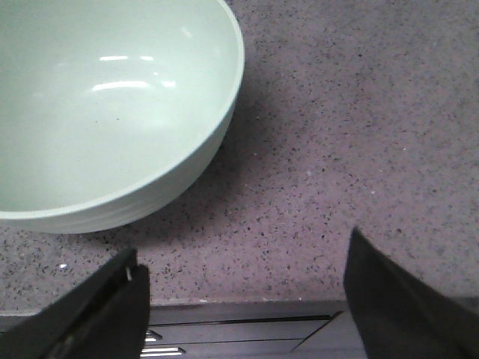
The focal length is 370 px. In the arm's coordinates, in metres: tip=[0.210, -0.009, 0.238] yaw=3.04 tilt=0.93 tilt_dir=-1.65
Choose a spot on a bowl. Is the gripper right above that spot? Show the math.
Bowl: pixel (118, 89)
Where the gripper would land: (253, 338)
Offset right in the image ≈ -0.105 m
Offset up in the image ≈ 0.187 m
Image right, in the arm's axes = (cos(yaw), sin(yaw)) = (cos(3.04), sin(3.04)) = (-0.995, 0.101)
Image up, in the arm's axes = (-sin(yaw), cos(yaw)) = (-0.101, -0.995)
Move = offset right × image right + offset up × image up = -0.105 × (-0.995, 0.101) + 0.187 × (-0.101, -0.995) = (0.086, -0.197) m
Target = tip + move = (0.210, -0.009) + (0.086, -0.197) = (0.296, -0.206) m
Length of the move = √(0.086² + (-0.197)²) = 0.215 m
Lined up (within 0.02 m)? 0.215 ≥ 0.02, so no
